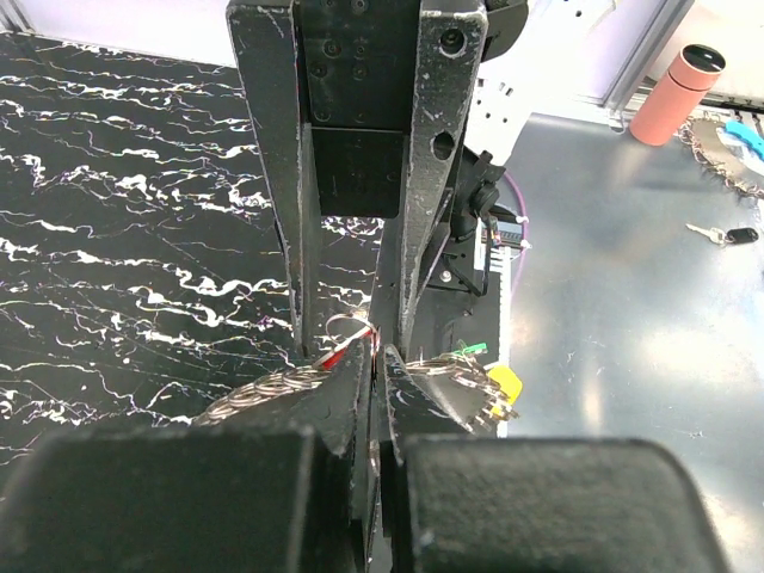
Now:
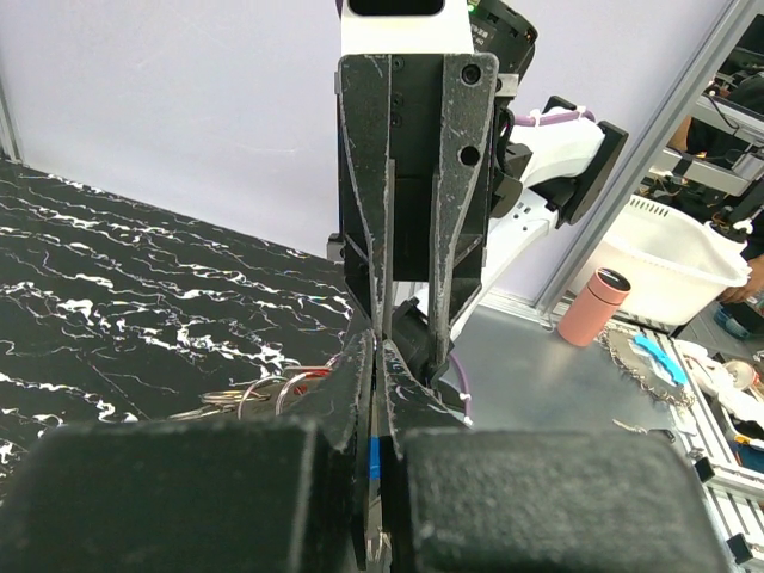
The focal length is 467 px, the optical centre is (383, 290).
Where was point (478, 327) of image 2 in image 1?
[534, 140]
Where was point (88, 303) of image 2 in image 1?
[142, 178]
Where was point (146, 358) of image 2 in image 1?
[206, 224]
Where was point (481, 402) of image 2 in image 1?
[540, 222]
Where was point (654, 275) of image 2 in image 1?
[759, 40]
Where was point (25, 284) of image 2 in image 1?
[82, 168]
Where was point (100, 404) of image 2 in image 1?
[178, 271]
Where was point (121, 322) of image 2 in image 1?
[175, 192]
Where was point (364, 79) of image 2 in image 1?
moved
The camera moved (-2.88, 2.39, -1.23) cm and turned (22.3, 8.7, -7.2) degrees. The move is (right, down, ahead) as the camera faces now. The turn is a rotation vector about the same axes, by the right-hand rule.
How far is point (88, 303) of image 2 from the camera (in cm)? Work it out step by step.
Match in image 1: (142, 178)
Lens distortion: small
Corrected for the turn = (142, 178) rotated by (-22.3, -8.7, 7.2) degrees = (59, 324)
Shift in x = 59 - 88 = -29 px
Pixels from centre = 59 - 383 = -324 px
Depth = (focal length × move right - pixels from centre × move ahead) / shift = (467 × (-2.88) - (-324) × (-1.23)) / (-29) = (-1344.96 - 398.52) / (-29) = -1743.48 / (-29) = 60.1 cm
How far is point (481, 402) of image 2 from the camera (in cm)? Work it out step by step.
Match in image 1: (540, 222)
Lens distortion: small
Corrected for the turn = (540, 222) rotated by (-22.3, -8.7, 7.2) degrees = (462, 421)
Shift in x = 462 - 481 = -19 px
Pixels from centre = 462 - 383 = 79 px
Depth = (focal length × move right - pixels from centre × move ahead) / shift = (467 × (-2.88) - 79 × (-1.23)) / (-19) = (-1344.96 - (-97.17)) / (-19) = -1247.79 / (-19) = 65.7 cm
